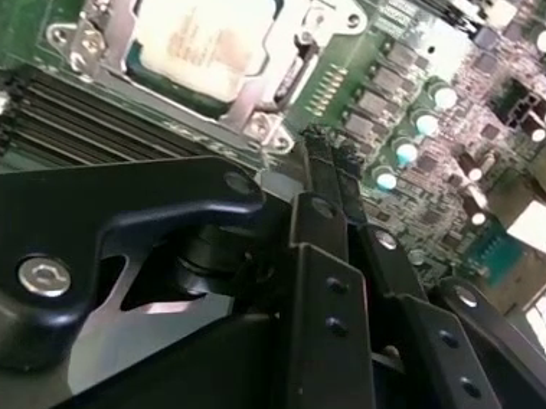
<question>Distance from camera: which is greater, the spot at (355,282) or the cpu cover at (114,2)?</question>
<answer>The farther one is the cpu cover at (114,2).</answer>
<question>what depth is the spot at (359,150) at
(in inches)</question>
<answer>It's 9.3 inches away.</answer>
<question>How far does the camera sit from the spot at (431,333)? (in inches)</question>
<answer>3.6 inches from the camera.</answer>
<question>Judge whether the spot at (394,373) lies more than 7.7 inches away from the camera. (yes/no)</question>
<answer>No.</answer>
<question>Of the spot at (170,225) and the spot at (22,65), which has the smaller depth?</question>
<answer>the spot at (170,225)</answer>
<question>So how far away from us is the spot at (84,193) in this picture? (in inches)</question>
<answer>About 3.5 inches from the camera.</answer>
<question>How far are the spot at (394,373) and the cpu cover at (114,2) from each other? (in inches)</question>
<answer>Looks like 6.5 inches.</answer>
